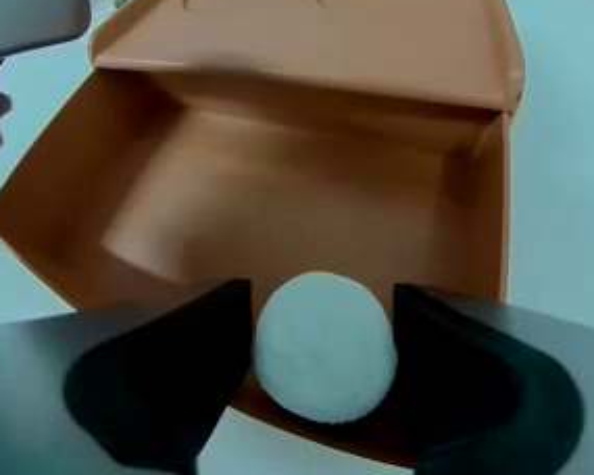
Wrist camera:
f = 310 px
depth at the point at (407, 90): 12.0cm
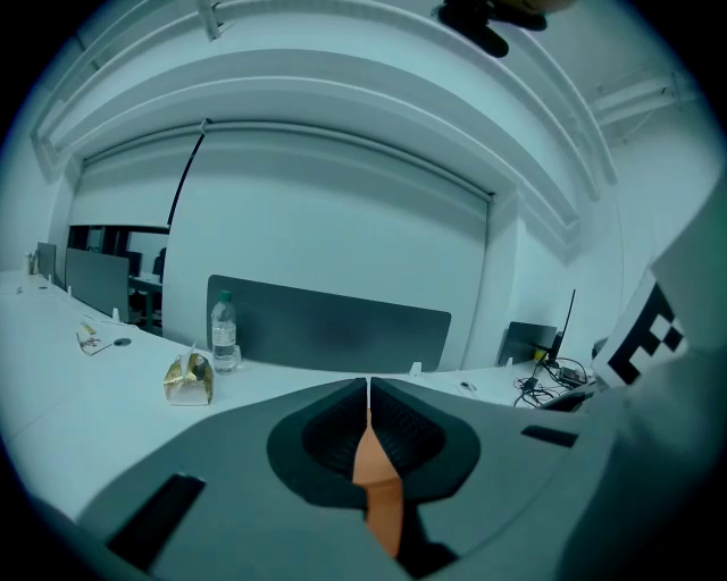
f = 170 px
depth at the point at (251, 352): 46.8cm
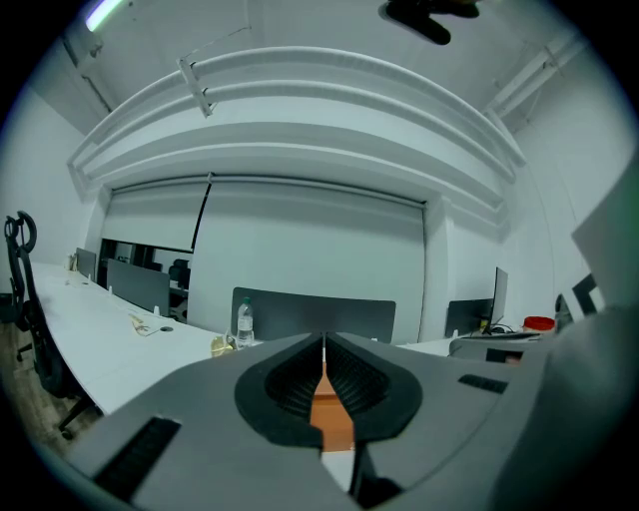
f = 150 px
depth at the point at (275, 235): 100.3cm
